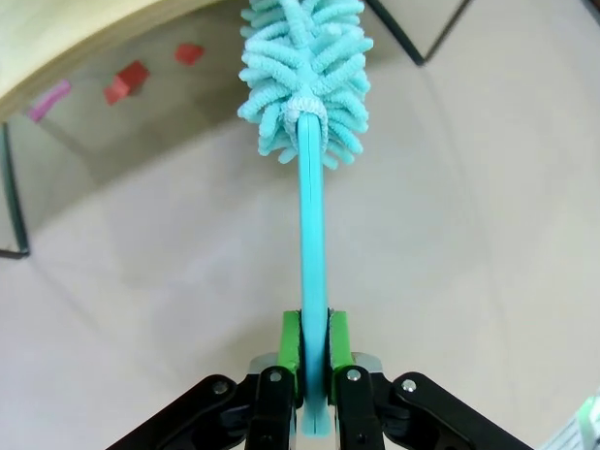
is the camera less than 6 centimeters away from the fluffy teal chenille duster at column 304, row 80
no
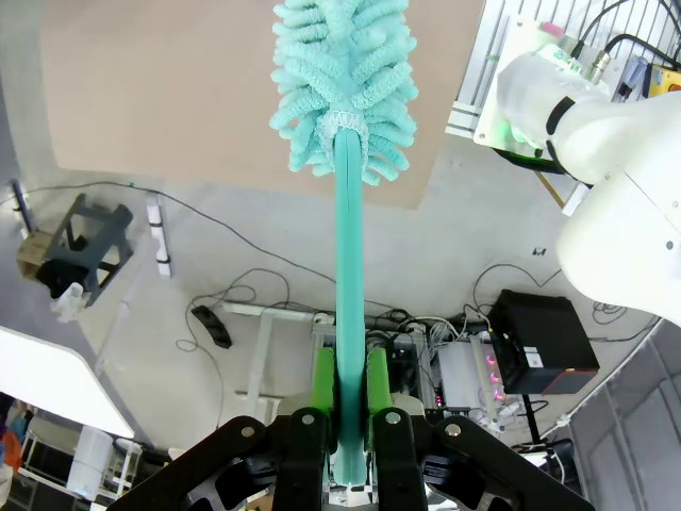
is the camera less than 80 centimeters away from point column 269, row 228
no
